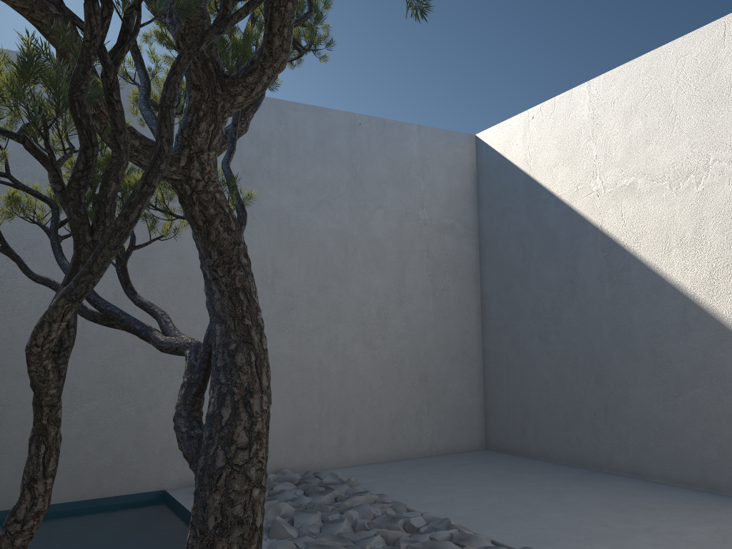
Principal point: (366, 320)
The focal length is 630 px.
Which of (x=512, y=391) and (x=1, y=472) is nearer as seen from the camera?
(x=1, y=472)

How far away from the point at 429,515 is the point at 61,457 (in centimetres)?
227

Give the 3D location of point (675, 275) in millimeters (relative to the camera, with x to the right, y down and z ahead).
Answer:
(1914, -277, 3915)

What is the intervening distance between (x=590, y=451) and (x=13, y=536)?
406 cm

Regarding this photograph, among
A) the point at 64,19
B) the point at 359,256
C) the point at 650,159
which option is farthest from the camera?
the point at 359,256

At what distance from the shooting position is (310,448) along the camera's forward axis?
466 cm

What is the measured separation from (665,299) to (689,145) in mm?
946

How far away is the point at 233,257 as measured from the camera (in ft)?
4.83

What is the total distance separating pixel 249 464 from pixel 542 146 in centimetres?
423

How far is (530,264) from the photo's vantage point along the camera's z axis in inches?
197

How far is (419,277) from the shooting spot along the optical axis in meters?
5.22

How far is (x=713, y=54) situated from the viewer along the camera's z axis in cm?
370

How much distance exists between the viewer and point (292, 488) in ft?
13.3

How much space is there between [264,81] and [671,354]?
11.3 feet

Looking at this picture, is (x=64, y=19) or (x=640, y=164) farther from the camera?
(x=640, y=164)

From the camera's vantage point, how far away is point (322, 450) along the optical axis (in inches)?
185

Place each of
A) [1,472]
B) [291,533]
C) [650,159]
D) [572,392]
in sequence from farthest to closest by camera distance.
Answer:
[572,392] > [650,159] > [1,472] > [291,533]

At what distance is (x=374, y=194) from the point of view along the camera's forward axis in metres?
5.05

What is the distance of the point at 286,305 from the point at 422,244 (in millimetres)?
1330

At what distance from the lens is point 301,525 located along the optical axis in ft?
10.4

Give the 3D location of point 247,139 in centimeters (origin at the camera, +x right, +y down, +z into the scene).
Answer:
(-85, -130, 455)

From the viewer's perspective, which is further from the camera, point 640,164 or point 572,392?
point 572,392

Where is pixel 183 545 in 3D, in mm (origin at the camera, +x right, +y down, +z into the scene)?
(-894, 1103, 3094)
